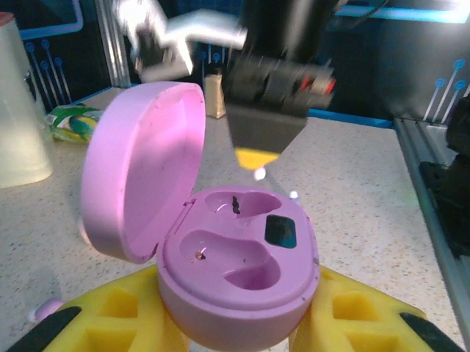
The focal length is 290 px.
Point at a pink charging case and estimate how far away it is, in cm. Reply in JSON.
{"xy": [237, 296], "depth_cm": 5.3}
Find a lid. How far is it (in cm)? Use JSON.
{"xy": [144, 154], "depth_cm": 7.4}
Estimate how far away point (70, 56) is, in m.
0.668
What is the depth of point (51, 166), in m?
0.424
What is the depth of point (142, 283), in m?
0.072
